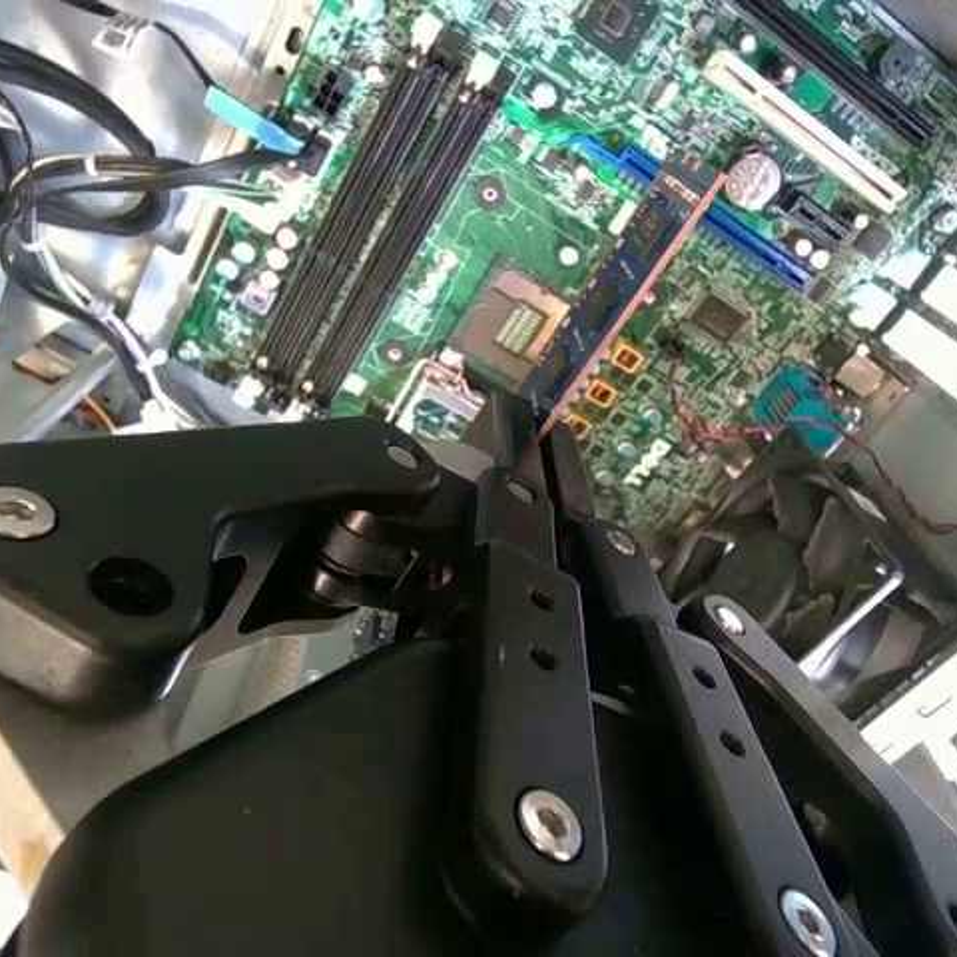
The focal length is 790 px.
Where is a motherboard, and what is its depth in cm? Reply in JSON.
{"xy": [776, 218], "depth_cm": 29.9}
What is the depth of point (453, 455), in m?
0.130
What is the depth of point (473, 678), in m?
0.077
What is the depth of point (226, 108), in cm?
26.5
